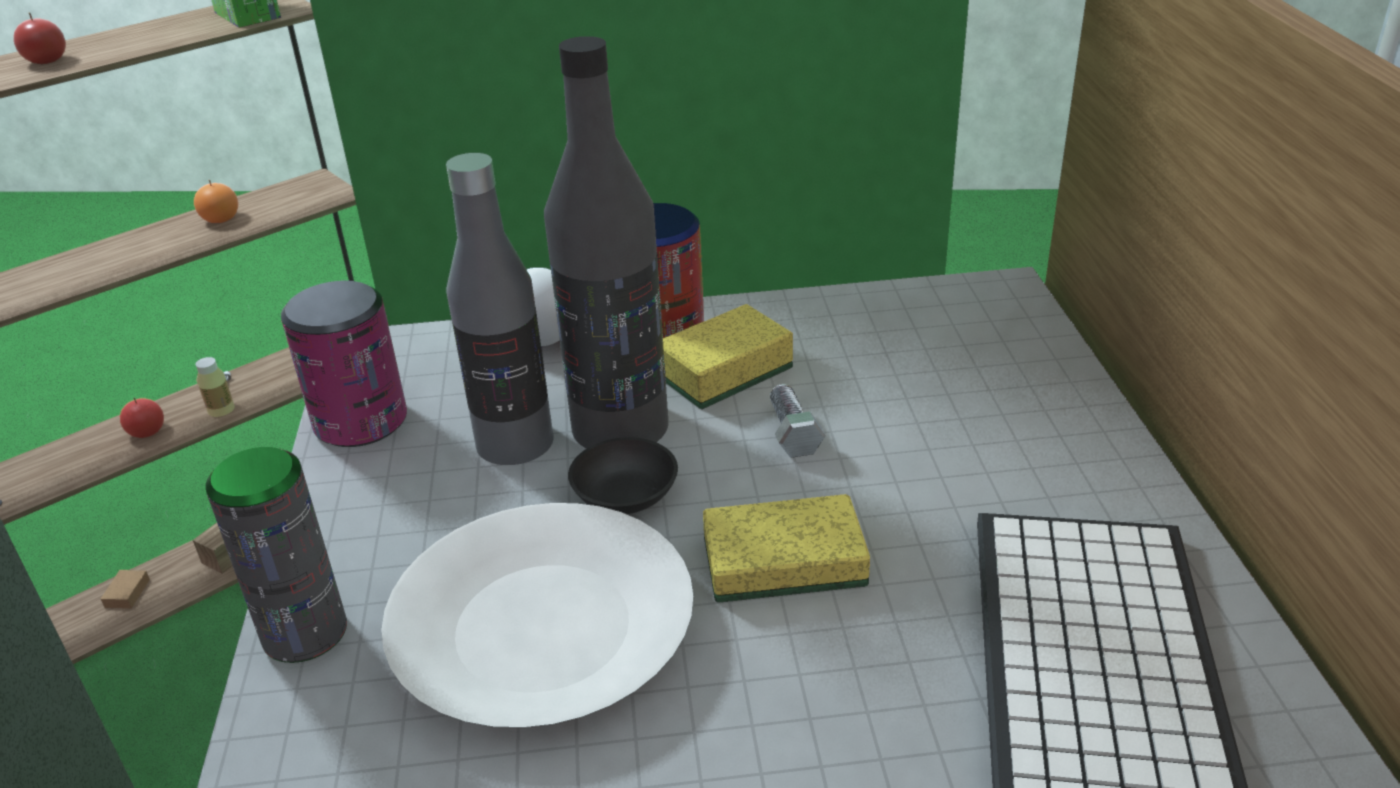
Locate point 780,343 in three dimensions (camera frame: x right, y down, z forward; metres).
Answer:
(0.065, -0.041, 0.959)

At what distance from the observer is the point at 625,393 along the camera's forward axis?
866mm

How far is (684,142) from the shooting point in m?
1.301

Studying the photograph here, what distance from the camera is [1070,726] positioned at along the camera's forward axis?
651 millimetres

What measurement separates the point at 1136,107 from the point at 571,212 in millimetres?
445

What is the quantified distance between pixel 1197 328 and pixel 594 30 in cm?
68.0

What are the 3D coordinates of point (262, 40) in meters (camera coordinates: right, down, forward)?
(-1.153, -0.931, 3.128)

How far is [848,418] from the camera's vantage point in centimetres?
92.2

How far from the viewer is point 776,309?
106.0cm

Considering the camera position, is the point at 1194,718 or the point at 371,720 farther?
the point at 371,720

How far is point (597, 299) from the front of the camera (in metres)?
0.819

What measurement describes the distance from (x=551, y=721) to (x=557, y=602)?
0.114m

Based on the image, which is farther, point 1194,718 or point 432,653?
point 432,653

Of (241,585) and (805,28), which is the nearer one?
(241,585)

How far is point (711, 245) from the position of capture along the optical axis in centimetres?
137.6

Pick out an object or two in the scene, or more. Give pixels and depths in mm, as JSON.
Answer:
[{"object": "can", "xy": [277, 552], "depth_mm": 682}]

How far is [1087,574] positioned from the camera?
75.1 cm

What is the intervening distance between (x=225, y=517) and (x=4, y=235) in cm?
306.1
